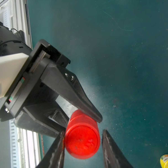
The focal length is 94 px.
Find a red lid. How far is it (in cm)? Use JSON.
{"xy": [82, 141], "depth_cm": 8.2}
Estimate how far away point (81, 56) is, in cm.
30.3
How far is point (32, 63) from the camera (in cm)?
10.7
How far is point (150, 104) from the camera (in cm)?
22.6
